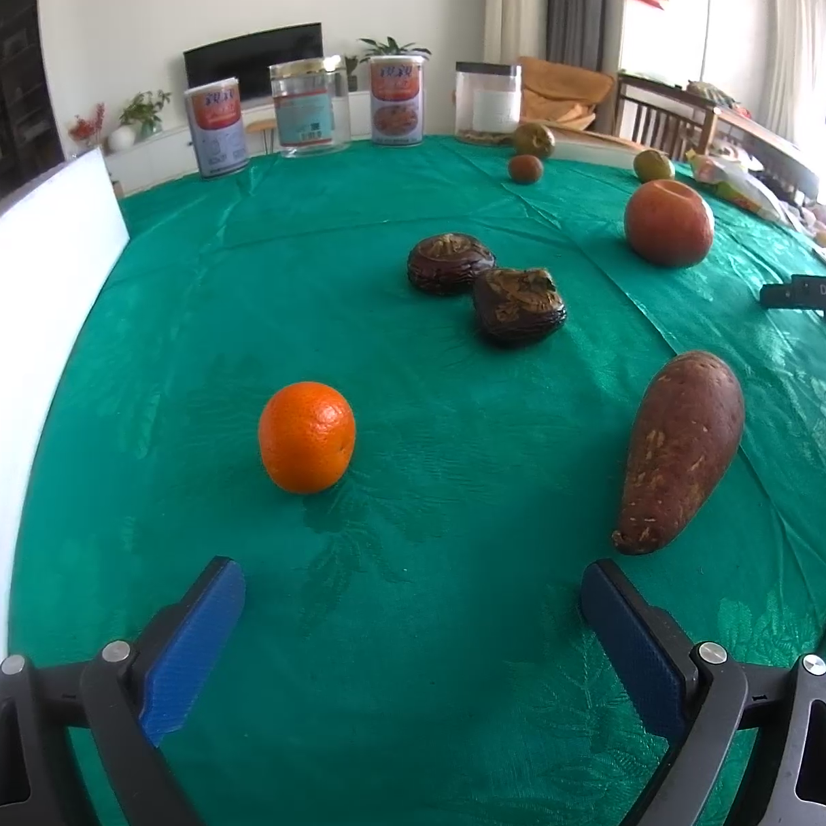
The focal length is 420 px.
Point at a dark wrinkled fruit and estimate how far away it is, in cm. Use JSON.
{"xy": [517, 306], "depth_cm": 16.0}
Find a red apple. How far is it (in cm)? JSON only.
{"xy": [669, 220], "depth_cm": 20.0}
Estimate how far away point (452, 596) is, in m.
0.111
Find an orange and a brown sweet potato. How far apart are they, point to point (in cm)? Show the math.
Orange: pixel (306, 426), depth ≈ 11.4 cm
Brown sweet potato: pixel (687, 426), depth ≈ 10.5 cm
Gap across the image ≈ 11.2 cm
Depth gap = 11.4 − 10.5 = 0.9 cm
Total distance = √(gap across the image² + depth gap²) = √(11.2² + 0.9²) = 11.2 cm
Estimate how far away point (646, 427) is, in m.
0.115
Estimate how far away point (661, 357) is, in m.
0.172
